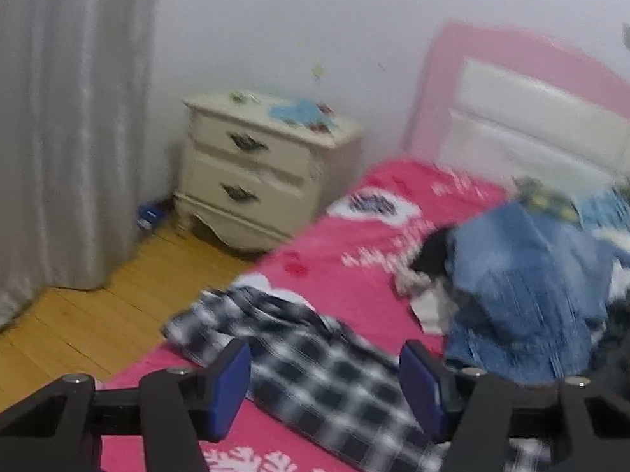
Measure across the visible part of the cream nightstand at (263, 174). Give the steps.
True size ≈ 56.0 cm
Endpoints: (253, 250), (275, 98)
Apparent size = sqrt((275 - 253)^2 + (250 - 98)^2) = 154 px
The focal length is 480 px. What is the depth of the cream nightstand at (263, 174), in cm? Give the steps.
Depth = focal length * true size / apparent size = 480 * 56.0 / 154 = 174.5 cm
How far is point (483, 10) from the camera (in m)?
1.412
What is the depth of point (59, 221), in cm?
131.0
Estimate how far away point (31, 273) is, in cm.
127.8
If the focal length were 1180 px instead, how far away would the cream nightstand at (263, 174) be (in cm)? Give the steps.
Depth = focal length * true size / apparent size = 1180 * 56.0 / 154 = 429.1 cm
